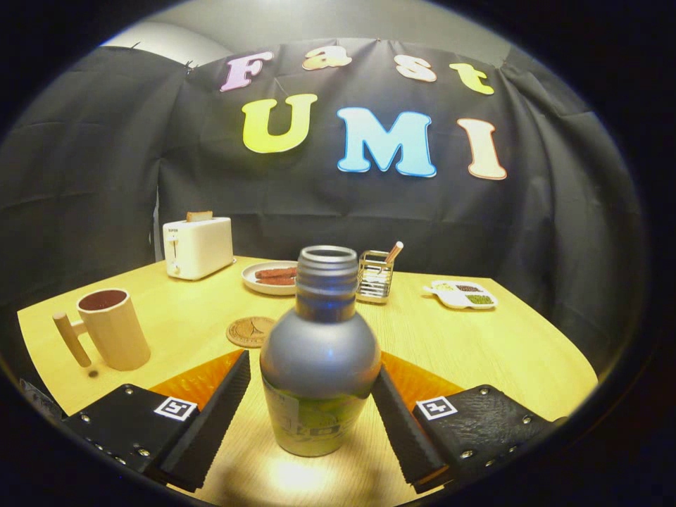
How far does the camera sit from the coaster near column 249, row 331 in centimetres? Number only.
30.1
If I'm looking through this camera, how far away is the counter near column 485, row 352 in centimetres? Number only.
25.4
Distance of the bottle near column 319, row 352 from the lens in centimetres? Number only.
8.5
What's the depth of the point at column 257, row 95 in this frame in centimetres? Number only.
70.1
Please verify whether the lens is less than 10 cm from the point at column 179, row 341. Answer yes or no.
no
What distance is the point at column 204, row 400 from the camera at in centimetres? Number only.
7.2
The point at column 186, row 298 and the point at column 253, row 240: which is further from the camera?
point at column 253, row 240
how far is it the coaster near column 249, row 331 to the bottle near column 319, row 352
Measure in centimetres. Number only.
26.1
